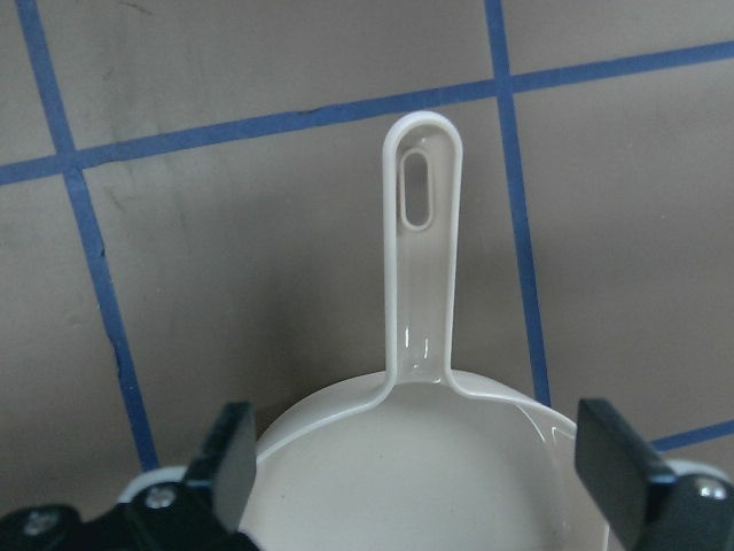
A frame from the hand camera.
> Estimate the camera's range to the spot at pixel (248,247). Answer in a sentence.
The spot at pixel (248,247) sits about 11.8 inches away.
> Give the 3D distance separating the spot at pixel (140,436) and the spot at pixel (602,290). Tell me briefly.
Best guess: 11.3 inches.
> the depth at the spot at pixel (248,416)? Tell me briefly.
5.3 inches.
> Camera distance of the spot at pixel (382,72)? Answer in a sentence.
I'd say 11.6 inches.
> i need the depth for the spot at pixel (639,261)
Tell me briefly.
Estimated at 13.0 inches.
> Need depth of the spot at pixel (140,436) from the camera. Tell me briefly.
Roughly 12.0 inches.
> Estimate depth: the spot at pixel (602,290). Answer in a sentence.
The spot at pixel (602,290) sits about 12.9 inches away.
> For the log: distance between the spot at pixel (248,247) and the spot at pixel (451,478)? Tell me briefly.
About 7.3 inches, straight-line.
